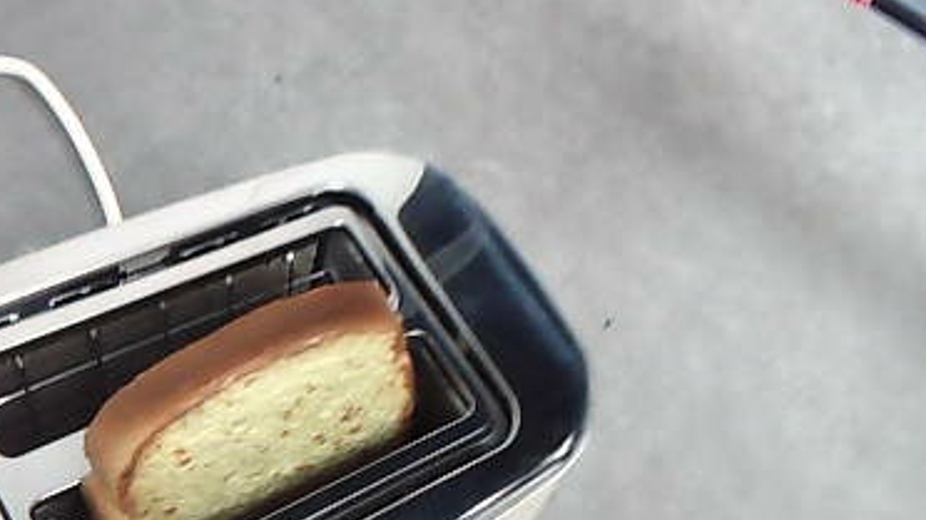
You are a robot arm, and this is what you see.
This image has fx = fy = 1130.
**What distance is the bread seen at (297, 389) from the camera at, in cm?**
35.6 centimeters

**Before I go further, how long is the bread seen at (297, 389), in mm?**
109 millimeters

